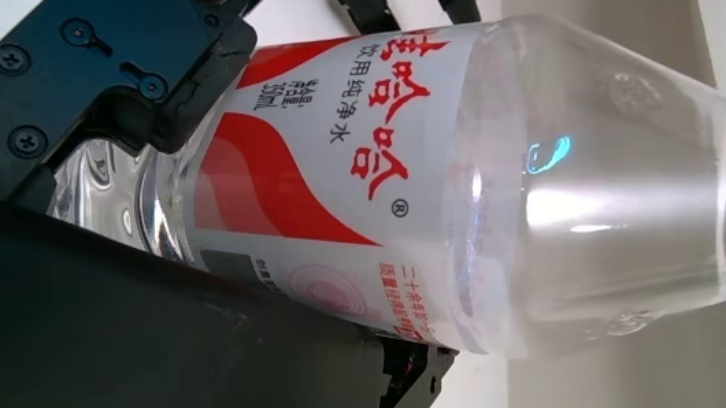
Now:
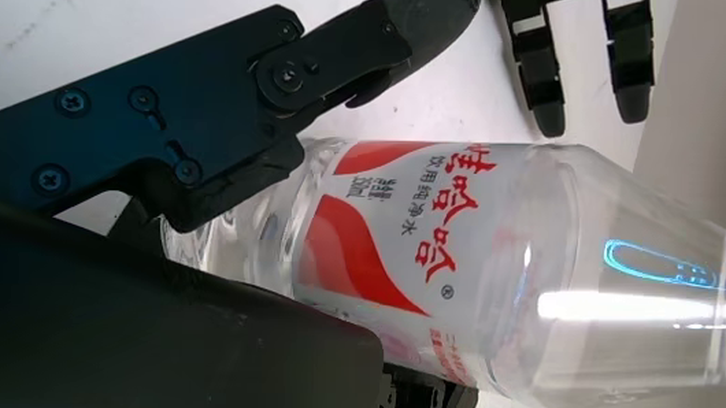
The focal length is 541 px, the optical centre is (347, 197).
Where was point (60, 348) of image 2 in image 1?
on the gripper
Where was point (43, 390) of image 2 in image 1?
on the gripper
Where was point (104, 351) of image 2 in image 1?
on the gripper
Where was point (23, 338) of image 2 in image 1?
on the gripper
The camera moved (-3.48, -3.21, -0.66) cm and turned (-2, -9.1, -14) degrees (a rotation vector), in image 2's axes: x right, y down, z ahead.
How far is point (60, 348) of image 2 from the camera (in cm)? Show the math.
Match in image 1: it moves with the camera, so can't triangulate
Depth ≈ 5.4 cm
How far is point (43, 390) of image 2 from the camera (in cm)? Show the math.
Match in image 1: it moves with the camera, so can't triangulate
Depth ≈ 5.2 cm
